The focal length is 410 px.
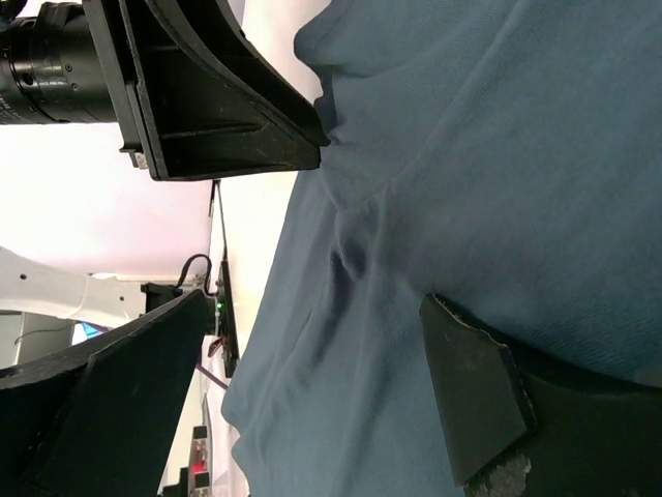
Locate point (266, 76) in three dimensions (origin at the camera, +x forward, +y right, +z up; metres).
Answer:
(0.242, -0.039, 0.107)

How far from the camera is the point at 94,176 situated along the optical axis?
0.78 m

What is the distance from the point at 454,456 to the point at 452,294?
4.9 centimetres

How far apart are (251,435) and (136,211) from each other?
0.66 meters

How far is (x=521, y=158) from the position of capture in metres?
0.11

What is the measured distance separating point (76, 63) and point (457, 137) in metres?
0.20

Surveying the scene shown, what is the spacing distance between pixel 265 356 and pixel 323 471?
5.61 inches

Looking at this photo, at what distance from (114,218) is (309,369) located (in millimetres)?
774

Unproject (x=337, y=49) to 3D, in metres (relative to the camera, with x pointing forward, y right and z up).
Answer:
(0.209, 0.003, 0.106)

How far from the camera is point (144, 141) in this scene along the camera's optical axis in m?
0.20

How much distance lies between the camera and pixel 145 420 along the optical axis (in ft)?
0.33

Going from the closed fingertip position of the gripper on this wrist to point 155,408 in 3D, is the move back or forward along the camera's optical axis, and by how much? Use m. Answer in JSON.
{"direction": "back", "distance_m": 0.044}

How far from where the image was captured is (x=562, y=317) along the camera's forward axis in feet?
0.31

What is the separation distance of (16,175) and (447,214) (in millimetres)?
874

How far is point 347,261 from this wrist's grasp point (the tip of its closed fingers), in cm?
5.8

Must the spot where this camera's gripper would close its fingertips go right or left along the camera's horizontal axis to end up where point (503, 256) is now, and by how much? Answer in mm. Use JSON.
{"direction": "right", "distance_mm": 54}

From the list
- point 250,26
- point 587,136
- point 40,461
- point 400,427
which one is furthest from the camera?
point 250,26

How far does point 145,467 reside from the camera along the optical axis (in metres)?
0.10

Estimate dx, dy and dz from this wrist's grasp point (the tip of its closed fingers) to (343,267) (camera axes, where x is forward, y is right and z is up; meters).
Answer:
(0.060, 0.013, 0.010)

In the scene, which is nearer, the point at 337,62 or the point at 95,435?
the point at 95,435

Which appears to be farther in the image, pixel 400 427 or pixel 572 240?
pixel 400 427

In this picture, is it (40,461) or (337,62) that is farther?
(337,62)

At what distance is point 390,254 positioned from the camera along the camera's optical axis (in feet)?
0.55

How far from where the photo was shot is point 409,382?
15.5 centimetres

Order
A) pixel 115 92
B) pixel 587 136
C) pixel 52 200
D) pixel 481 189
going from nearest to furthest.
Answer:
pixel 587 136
pixel 481 189
pixel 115 92
pixel 52 200

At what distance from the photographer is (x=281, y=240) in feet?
1.07

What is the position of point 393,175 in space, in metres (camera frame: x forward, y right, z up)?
(0.169, 0.026, 0.033)
